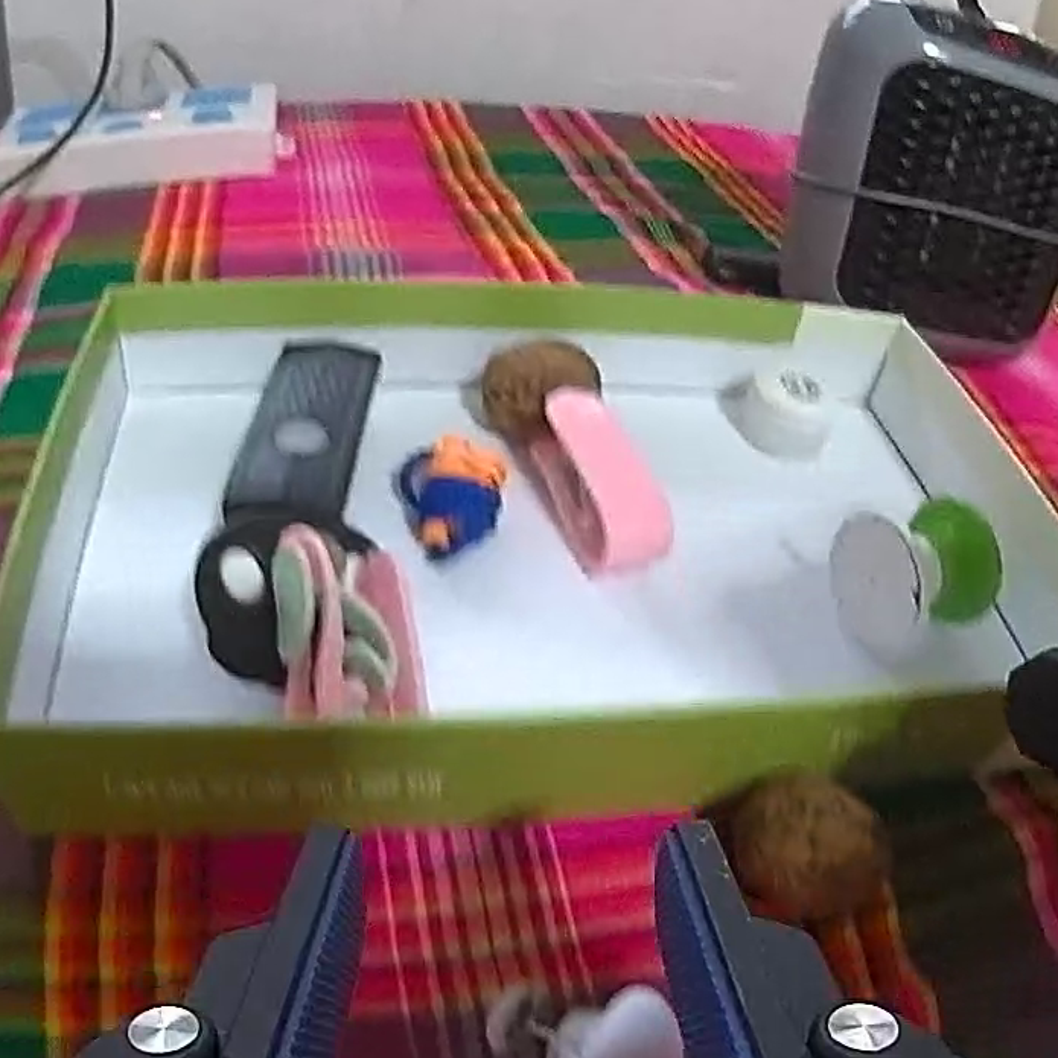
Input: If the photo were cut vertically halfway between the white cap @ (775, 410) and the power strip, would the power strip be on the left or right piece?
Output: left
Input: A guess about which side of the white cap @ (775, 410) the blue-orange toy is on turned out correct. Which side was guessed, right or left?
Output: left
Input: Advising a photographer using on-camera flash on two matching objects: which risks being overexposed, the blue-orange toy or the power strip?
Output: the blue-orange toy
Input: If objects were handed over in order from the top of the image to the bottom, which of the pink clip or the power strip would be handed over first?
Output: the power strip
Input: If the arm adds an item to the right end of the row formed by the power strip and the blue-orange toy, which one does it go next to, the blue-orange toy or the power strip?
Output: the blue-orange toy
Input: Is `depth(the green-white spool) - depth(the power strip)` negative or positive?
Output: negative
